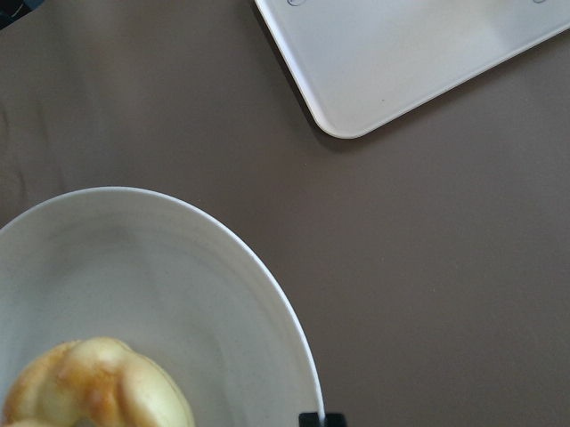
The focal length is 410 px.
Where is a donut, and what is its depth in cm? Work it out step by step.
Pixel: (88, 386)
Opposite edges: (14, 382), (174, 382)
Apparent span = 174 - 14 = 160 px
Actual span ≈ 6.8 cm
Depth = focal length · actual span / apparent span = 410 · 6.8 / 160 = 17.4 cm
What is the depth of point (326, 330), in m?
0.360
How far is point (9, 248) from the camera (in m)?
0.194
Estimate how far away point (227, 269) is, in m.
0.190
